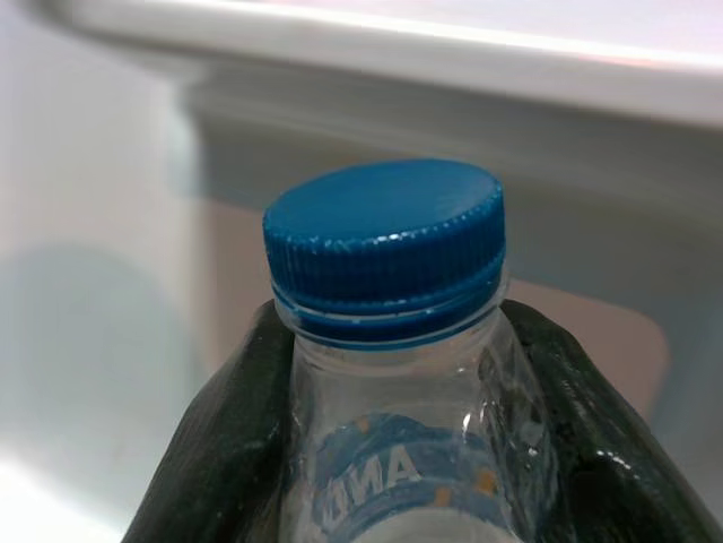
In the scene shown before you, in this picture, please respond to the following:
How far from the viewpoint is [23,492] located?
0.213 metres

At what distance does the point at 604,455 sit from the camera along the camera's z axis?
59 millimetres

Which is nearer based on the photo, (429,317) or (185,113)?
(429,317)

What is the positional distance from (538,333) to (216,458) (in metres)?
0.050

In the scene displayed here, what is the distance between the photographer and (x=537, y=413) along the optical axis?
66 millimetres

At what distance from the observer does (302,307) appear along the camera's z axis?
0.064m

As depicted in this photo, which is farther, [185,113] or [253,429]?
[185,113]

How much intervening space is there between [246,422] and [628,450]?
0.050 m

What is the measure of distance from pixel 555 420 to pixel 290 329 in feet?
0.131

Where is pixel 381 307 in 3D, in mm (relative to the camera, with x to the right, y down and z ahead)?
(2, 5, 59)

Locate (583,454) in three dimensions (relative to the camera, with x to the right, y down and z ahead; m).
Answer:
(0.029, 0.025, 0.060)

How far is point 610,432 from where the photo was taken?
0.199 ft

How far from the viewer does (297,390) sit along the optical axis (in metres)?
0.065

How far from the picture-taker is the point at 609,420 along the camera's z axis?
62mm

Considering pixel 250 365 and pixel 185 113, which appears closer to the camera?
pixel 250 365

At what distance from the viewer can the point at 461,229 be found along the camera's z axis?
57 millimetres
